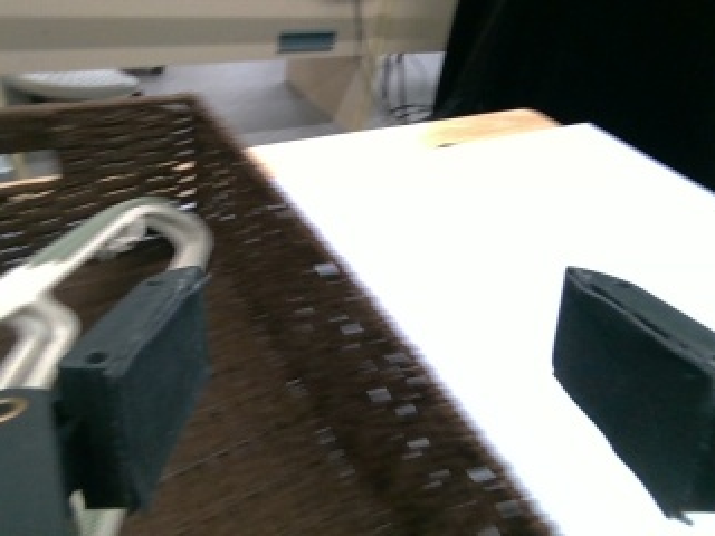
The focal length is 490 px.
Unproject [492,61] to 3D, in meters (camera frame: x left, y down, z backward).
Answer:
(-0.404, -0.622, -1.481)

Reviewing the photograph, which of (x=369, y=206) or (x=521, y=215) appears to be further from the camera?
(x=521, y=215)

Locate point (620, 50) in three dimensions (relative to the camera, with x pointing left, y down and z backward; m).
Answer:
(-0.603, -0.503, -1.148)

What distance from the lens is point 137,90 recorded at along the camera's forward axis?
67.61 inches

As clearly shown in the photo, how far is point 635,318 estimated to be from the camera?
0.263 ft

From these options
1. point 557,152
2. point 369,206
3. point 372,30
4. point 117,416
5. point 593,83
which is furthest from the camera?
point 372,30

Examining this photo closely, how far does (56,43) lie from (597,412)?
1.461 meters

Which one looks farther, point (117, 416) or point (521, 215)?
point (521, 215)

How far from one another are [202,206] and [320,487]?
0.696 feet

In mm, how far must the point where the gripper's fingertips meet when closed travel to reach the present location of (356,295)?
85

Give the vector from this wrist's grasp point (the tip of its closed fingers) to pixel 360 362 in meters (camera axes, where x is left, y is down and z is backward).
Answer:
(0.002, 0.034, -0.098)

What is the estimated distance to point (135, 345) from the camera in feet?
0.222

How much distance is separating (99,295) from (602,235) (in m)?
0.470

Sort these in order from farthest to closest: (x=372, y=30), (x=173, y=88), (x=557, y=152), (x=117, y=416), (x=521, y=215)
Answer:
(x=173, y=88), (x=372, y=30), (x=557, y=152), (x=521, y=215), (x=117, y=416)

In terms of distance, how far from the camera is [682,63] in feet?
3.346

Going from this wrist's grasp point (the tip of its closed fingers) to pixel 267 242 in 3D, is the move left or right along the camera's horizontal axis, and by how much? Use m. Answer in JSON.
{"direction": "left", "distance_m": 0.053}

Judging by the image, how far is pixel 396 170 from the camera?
536 mm

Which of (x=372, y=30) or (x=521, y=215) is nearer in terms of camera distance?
(x=521, y=215)

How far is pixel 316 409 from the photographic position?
0.916ft

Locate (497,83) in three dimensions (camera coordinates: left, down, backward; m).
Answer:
(-0.435, -0.579, -1.546)

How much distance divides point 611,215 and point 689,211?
0.382 feet

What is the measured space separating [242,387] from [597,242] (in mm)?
386

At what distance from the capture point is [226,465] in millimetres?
254

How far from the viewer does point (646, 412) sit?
0.077 metres

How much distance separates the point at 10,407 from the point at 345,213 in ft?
1.332

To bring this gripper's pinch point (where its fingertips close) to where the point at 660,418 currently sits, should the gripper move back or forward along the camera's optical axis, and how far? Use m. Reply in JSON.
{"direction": "back", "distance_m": 0.039}

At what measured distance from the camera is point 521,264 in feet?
1.471
